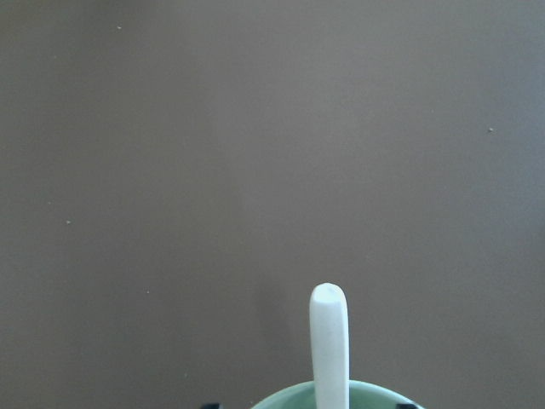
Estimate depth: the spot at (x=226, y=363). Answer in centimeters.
Approximately 25.1 centimeters.

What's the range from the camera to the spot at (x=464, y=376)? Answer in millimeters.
About 226 millimeters from the camera.

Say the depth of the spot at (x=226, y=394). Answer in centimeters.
Estimated at 24.4 centimeters.

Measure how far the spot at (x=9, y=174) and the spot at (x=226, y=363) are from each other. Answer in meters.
That's roughly 0.261 meters.

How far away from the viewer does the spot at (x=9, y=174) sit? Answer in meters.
Approximately 0.350 meters.

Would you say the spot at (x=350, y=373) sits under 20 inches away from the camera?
Yep.

